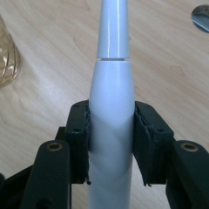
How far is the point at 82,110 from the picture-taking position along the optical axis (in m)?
0.092

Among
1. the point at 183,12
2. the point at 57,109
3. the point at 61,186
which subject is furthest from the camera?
the point at 183,12

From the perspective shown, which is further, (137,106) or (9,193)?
(137,106)

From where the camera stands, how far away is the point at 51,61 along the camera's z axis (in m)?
0.234

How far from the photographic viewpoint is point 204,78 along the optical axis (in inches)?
9.69

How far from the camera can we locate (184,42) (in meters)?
0.260

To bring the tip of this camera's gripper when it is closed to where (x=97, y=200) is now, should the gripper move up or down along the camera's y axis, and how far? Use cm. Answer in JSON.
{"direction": "down", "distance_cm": 4.6}

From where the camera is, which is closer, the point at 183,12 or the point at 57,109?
the point at 57,109

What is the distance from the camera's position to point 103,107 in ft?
0.288

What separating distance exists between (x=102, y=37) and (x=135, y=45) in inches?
6.88

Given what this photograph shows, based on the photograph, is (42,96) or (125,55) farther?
(42,96)

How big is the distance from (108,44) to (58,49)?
0.171m

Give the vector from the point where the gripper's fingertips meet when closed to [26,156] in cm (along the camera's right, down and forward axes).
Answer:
(-8.6, 4.9, 8.5)

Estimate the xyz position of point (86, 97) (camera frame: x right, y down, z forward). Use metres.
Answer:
(-0.022, -0.009, 0.224)

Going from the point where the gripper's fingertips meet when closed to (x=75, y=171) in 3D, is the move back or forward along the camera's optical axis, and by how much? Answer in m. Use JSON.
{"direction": "back", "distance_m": 0.036}

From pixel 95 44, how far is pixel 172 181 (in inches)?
8.25

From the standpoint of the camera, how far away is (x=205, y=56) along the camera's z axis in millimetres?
257

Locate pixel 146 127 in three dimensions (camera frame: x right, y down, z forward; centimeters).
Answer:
(1.8, 1.0, 8.2)

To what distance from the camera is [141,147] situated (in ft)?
0.279

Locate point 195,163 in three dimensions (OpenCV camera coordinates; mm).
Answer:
(29, 19, 63)

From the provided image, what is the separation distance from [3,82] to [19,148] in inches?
3.11

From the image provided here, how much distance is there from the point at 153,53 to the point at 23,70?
167mm

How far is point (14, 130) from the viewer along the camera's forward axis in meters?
0.204

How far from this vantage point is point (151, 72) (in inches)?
9.51

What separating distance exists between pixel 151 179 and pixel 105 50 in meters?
0.059

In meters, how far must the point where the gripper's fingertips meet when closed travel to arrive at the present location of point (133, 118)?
0.021

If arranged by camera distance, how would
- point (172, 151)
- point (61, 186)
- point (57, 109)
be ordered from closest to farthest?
point (61, 186) < point (172, 151) < point (57, 109)
